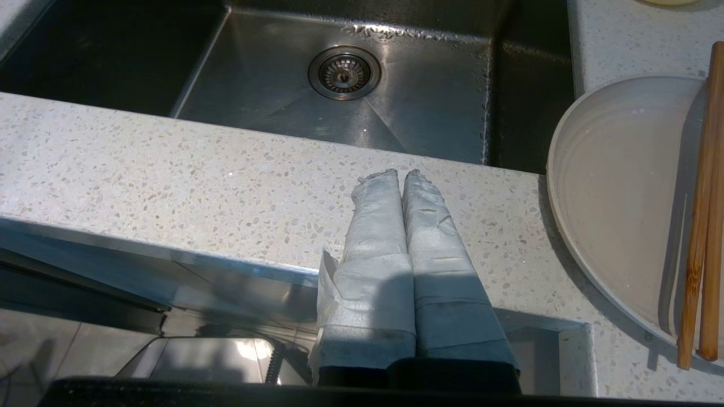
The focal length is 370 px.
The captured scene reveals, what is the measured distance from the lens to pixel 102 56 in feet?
1.384

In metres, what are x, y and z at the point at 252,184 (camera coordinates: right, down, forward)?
(-0.078, -0.014, 0.259)

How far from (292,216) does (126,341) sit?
3.538ft

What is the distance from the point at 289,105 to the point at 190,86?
0.166 metres

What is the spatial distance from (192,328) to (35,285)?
1.475 feet

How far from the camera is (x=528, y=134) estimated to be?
0.404 metres

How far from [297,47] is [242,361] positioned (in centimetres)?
64.5

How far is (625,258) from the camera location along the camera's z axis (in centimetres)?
23.1

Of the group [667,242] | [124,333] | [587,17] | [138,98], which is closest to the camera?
[667,242]

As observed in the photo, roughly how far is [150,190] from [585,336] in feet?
0.986

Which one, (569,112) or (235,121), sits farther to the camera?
(235,121)

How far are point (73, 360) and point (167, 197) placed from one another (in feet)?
3.650

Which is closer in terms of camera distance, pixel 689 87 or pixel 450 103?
pixel 689 87

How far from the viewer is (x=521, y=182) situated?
25.9 centimetres

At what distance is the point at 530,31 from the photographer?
0.466 meters

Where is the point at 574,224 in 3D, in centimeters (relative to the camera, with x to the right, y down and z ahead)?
(13.7, 1.3, 23.7)

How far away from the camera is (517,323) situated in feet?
0.778

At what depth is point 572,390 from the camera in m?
0.222

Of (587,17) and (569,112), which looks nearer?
(569,112)

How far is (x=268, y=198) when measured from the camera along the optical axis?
25.5cm

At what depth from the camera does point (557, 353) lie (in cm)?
24.2

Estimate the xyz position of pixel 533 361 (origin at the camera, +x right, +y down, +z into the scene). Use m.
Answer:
(0.125, 0.116, 0.268)

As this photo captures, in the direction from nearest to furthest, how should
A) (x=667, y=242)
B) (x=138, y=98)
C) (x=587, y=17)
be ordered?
1. (x=667, y=242)
2. (x=587, y=17)
3. (x=138, y=98)
